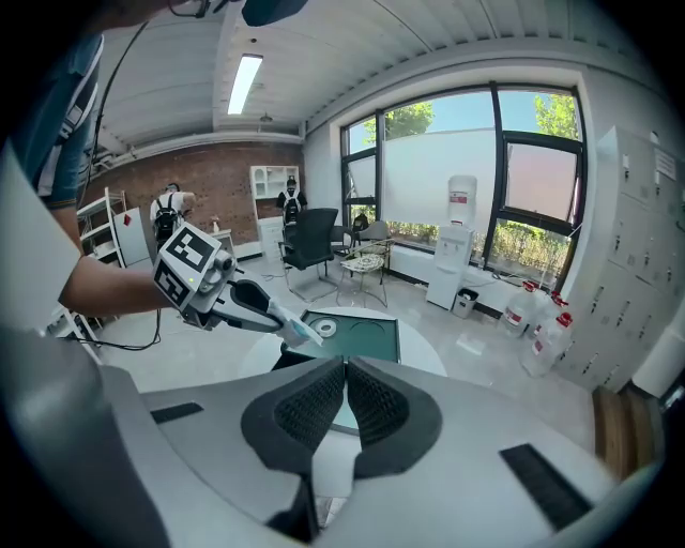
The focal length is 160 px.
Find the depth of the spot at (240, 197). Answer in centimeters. approx. 294.0cm
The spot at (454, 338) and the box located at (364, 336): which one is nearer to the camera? the box located at (364, 336)
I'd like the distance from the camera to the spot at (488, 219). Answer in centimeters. approx. 148.3cm
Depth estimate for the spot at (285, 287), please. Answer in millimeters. approx. 2213mm
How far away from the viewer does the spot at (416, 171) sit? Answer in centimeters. approx. 198.8cm
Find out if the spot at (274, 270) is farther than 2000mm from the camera yep
